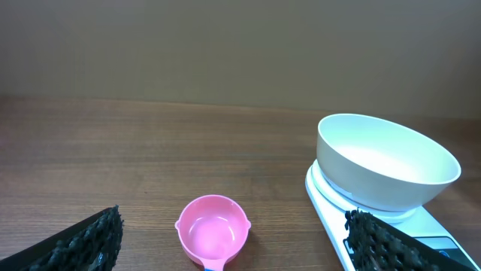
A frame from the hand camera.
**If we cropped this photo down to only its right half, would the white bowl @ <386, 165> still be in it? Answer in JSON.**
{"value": "yes"}

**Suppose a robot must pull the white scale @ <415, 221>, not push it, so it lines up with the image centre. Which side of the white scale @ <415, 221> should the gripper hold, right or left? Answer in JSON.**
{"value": "left"}

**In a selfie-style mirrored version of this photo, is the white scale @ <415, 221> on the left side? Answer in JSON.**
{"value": "yes"}

